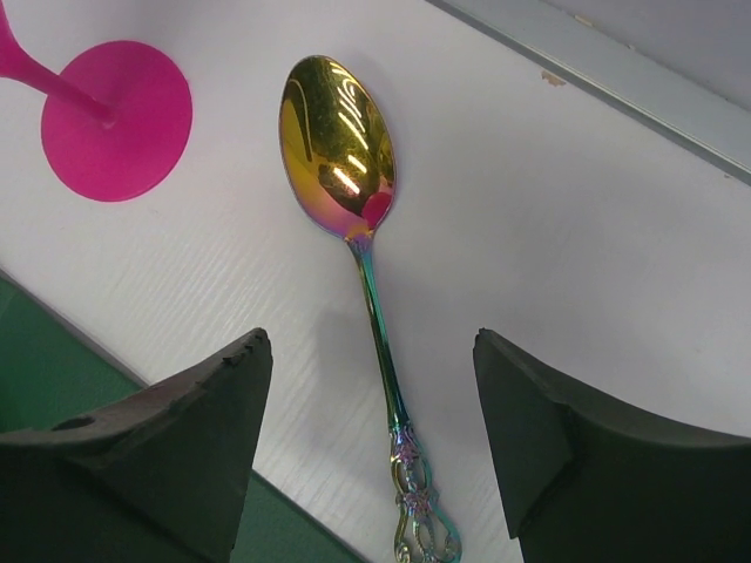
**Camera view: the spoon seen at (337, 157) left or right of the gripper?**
left

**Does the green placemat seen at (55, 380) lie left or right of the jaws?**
left

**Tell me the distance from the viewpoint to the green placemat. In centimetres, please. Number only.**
20.1

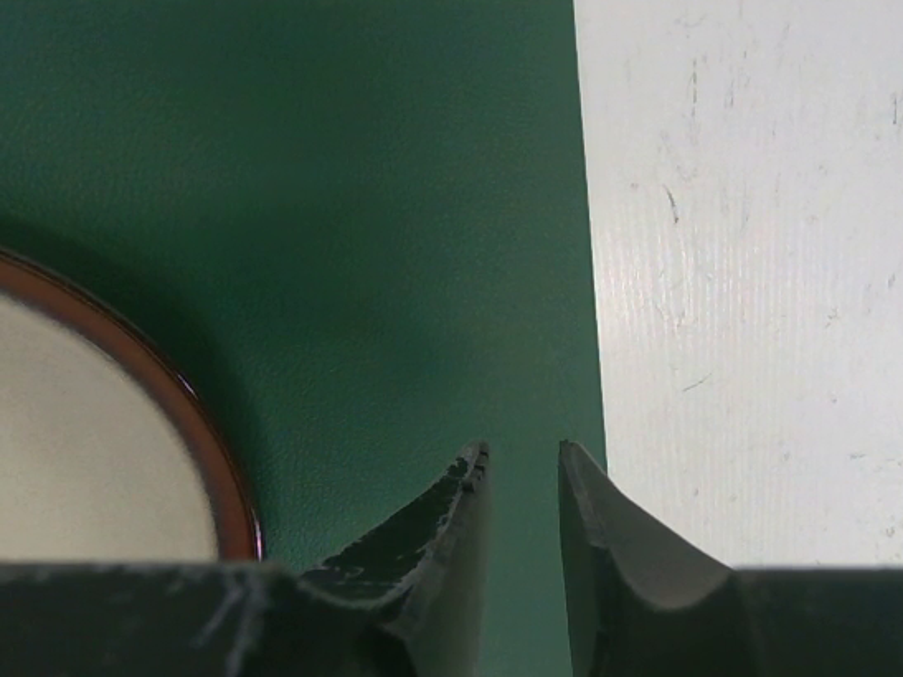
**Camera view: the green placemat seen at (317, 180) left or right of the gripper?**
left

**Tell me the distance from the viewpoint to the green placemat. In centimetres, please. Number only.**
19.7

